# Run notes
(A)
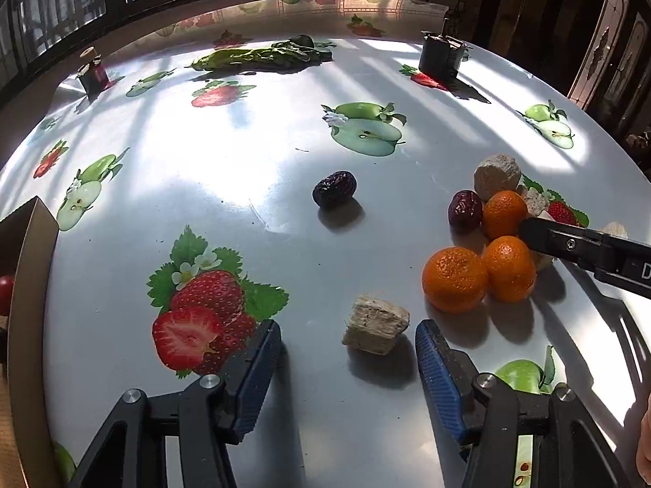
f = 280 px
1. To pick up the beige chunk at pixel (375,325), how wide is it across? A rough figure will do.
2 cm
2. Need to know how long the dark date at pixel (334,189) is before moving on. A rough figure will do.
3 cm
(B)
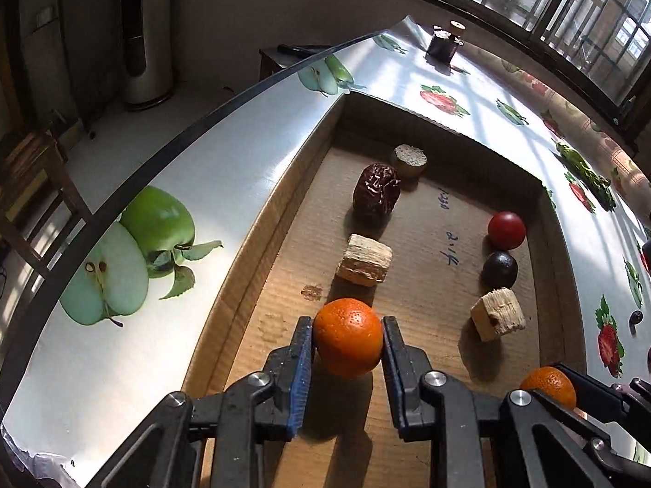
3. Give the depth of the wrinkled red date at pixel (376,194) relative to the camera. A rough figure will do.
16 cm
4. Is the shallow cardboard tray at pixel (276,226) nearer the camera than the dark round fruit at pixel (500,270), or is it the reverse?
The shallow cardboard tray
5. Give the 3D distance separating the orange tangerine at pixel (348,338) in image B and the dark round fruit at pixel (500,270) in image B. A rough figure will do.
12 cm
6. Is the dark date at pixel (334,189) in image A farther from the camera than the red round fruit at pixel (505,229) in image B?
No
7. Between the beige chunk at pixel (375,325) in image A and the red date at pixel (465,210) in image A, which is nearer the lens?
The beige chunk
